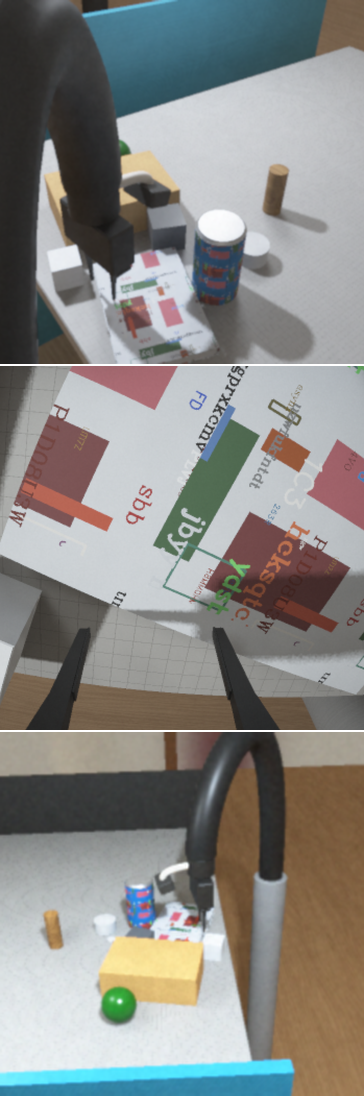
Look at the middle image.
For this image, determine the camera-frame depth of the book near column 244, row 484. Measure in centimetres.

12.7 centimetres

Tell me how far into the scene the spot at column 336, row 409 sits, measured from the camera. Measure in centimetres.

12.0 centimetres

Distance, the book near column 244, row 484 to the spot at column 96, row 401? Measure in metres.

0.056 metres

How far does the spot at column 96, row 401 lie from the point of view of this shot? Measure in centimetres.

11.3 centimetres

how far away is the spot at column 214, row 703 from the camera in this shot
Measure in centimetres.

124.5 centimetres

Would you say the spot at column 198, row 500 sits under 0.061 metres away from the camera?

no

